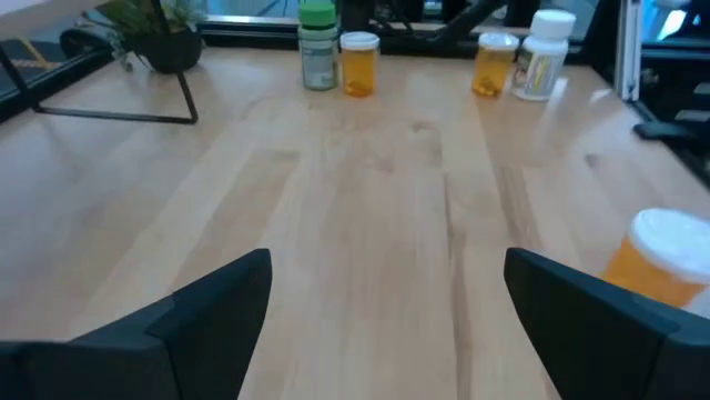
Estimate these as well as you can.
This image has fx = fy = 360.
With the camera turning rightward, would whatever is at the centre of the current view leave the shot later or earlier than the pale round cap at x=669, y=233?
earlier
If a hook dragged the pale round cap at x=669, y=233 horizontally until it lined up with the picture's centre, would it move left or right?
left
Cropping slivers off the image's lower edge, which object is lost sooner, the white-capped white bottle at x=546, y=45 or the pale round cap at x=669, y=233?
the pale round cap
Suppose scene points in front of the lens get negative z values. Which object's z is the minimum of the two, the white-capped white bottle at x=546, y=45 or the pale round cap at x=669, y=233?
the white-capped white bottle
